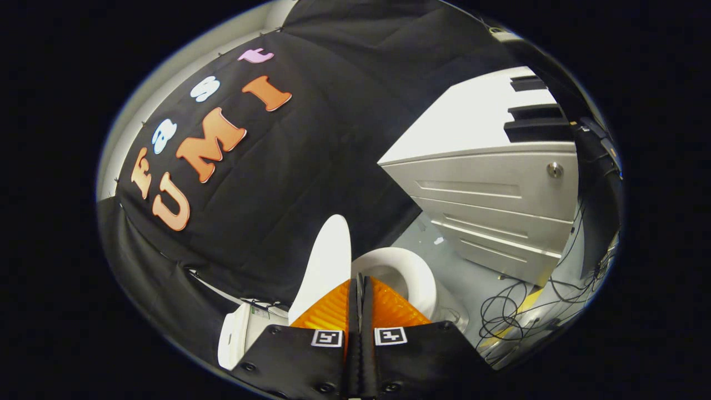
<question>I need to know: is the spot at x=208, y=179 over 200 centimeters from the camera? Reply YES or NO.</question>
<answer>NO</answer>
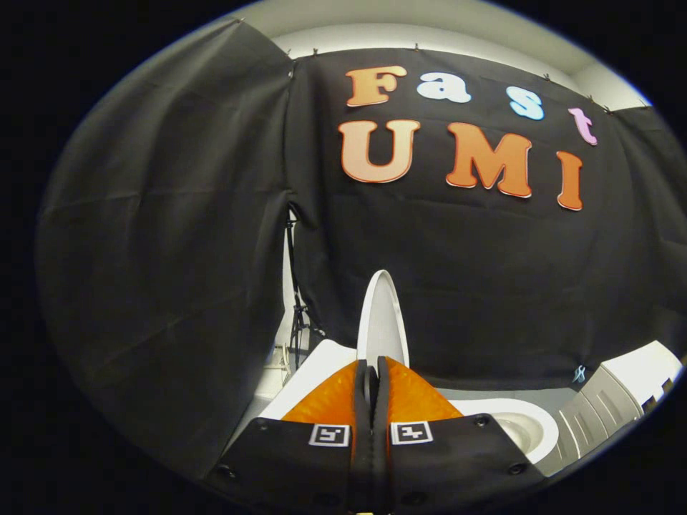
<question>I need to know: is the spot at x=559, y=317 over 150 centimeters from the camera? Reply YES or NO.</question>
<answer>NO</answer>
